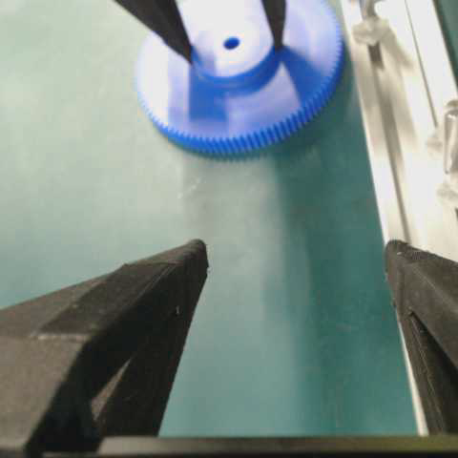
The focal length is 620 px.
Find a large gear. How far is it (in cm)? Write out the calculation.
Pixel: (246, 94)
Edges: (136, 77), (339, 77)
Size in pixels = 339 - 136 = 203 px
True size ≈ 13.9 cm
Distance = focal length · true size / size in pixels = 620 · 13.9 / 203 = 42.5 cm
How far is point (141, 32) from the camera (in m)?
0.463
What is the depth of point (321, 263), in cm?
34.7
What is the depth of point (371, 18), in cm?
38.5
